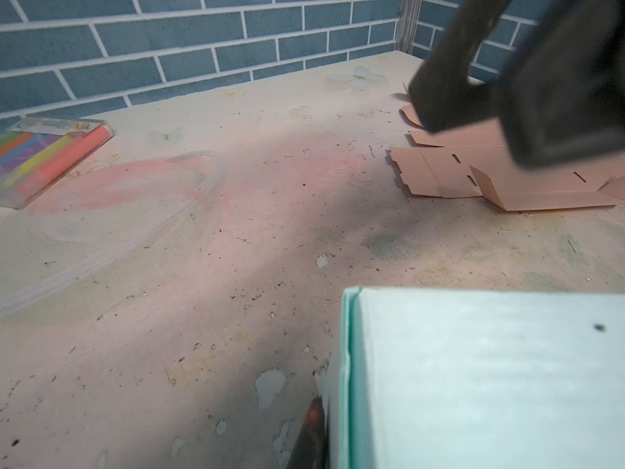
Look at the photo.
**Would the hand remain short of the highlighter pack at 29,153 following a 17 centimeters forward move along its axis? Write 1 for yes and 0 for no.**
1

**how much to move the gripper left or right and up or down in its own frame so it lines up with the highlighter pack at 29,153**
Left 32.6 centimeters; up 5.4 centimeters.

